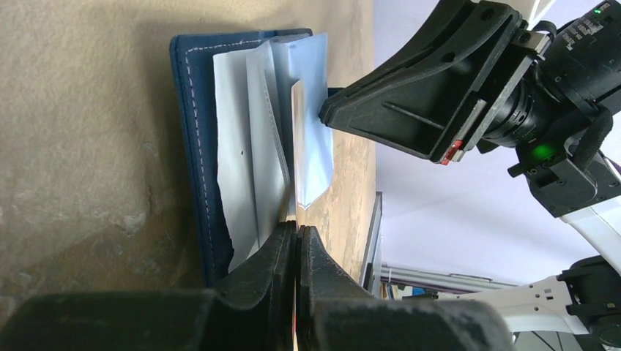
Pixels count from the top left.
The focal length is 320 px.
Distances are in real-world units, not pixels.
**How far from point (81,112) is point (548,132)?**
311 millimetres.

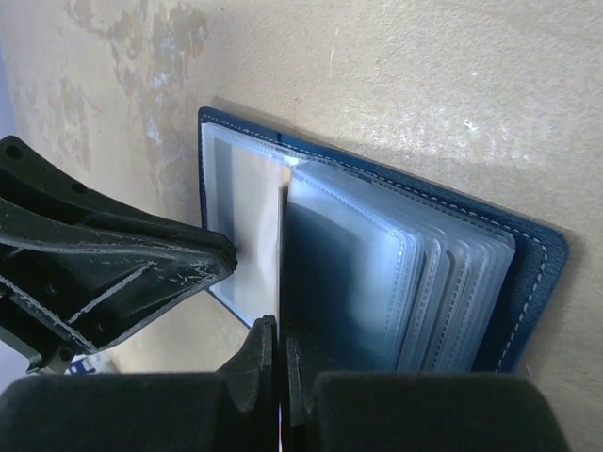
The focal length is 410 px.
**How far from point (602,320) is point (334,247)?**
68 millimetres.

